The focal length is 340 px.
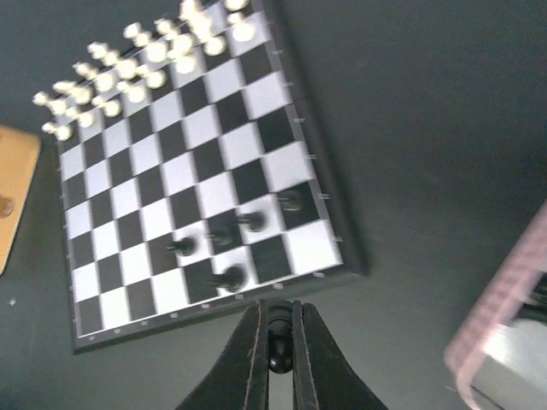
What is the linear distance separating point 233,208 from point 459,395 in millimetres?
195

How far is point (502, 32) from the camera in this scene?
0.732 ft

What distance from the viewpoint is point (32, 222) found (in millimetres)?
384

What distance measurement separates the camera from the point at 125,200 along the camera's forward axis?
1.019ft

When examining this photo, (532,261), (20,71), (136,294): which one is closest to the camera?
(532,261)

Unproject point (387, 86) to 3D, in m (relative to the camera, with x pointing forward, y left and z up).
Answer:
(0.247, -0.087, 0.089)

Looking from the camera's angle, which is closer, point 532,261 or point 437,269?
point 532,261

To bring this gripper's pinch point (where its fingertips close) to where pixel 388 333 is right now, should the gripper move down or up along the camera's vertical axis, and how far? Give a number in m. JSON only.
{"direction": "down", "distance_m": 0.052}

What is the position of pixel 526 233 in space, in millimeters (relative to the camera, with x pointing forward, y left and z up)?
(202, -157, -17)

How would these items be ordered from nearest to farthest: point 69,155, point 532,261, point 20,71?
point 532,261, point 69,155, point 20,71

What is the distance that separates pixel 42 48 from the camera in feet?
1.40

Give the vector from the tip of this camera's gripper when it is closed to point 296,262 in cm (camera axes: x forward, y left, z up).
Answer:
(14.3, -1.6, -0.7)

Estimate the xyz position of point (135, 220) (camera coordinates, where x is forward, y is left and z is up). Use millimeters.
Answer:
(302, 122, -13)

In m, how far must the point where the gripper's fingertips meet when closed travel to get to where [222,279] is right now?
0.16

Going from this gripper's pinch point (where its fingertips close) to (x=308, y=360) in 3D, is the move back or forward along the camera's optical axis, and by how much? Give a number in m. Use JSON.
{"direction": "back", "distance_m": 0.033}

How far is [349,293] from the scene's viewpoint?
0.776 feet

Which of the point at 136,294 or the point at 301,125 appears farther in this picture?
the point at 136,294

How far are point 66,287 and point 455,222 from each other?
1.193 ft

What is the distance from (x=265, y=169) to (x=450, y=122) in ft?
0.44

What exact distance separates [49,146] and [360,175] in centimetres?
36.1

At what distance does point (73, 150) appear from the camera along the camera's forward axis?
13.77 inches

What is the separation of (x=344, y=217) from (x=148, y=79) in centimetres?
22.5

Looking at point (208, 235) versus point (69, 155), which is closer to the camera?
point (208, 235)

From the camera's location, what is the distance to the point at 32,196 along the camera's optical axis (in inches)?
15.38

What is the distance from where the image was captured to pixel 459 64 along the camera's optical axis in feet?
0.76

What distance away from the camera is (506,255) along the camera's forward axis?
0.20 m

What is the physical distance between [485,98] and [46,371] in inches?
18.14
